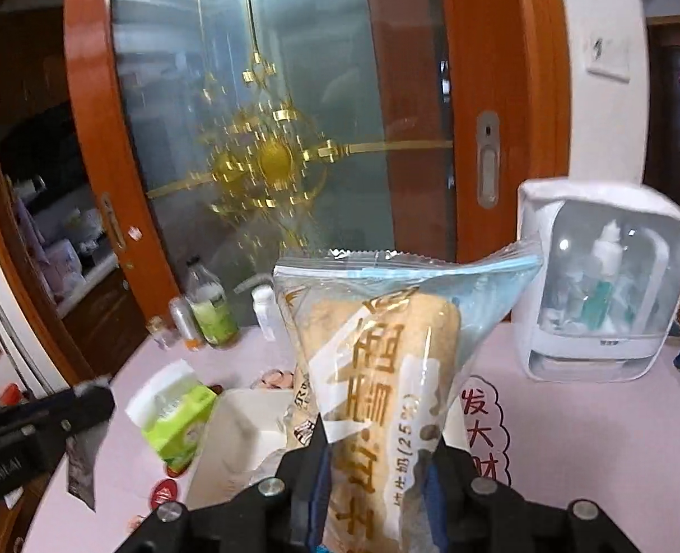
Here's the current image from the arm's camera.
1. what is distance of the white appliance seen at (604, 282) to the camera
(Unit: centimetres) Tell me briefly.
That's 36.2 cm.
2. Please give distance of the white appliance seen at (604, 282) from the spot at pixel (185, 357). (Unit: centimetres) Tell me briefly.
The distance is about 75.9 cm.
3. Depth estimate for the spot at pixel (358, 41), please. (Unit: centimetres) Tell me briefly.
44.5 cm, roughly.
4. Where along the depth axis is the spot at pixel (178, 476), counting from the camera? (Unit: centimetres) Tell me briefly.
Approximately 40.1 cm.
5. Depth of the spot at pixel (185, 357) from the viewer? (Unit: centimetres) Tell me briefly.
Looks like 65.4 cm.
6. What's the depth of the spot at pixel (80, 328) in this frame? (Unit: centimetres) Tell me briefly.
114.5 cm, roughly.
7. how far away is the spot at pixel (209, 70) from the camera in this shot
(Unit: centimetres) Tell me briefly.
Approximately 49.0 cm.
